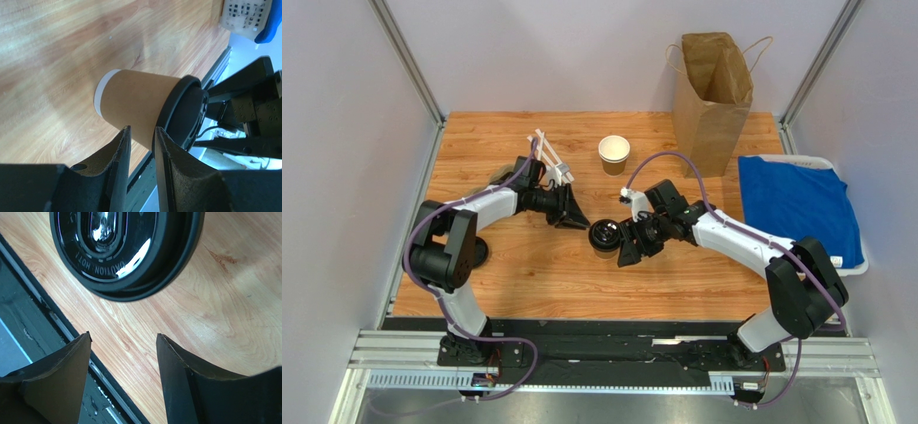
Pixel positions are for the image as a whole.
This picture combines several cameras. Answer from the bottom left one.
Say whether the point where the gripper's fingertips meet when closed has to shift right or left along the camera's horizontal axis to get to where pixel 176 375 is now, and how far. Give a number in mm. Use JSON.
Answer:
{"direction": "right", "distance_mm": 32}

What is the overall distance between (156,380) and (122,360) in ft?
0.172

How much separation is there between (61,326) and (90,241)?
21.9 cm

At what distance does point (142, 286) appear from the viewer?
0.114 m

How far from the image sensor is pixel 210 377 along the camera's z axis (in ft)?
0.215

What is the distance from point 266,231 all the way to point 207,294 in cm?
6.2

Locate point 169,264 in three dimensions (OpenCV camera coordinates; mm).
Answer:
(15, -29, 105)

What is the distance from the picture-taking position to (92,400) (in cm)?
31.0

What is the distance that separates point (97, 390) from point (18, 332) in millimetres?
198

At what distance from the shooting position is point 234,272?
16.6 centimetres

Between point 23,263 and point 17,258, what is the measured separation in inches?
0.64

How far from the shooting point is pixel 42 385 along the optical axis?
63 millimetres

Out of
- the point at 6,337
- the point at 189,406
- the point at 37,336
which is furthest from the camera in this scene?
the point at 6,337

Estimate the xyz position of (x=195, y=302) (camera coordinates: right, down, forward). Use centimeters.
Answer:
(5.2, -1.5, 18.9)

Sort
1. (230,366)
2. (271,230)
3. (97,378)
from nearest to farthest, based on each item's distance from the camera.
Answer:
1. (271,230)
2. (230,366)
3. (97,378)

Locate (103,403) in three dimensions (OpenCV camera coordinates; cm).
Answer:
(-6.1, 13.7, 30.0)

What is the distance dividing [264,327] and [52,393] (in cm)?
17.2

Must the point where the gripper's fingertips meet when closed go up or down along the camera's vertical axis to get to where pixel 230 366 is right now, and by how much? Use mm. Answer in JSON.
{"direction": "down", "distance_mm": 30}

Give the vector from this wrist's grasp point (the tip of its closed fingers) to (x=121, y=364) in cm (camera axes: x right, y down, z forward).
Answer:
(-1.3, 4.7, 11.1)

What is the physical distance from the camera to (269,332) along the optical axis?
6.68 inches

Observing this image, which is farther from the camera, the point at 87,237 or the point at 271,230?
the point at 271,230

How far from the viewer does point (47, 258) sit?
25.9 centimetres

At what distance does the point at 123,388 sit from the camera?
272 millimetres

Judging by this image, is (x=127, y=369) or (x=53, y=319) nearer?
(x=127, y=369)

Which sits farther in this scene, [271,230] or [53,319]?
[53,319]

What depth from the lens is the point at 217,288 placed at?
0.578ft

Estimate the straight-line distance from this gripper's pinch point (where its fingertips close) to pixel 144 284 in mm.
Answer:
54
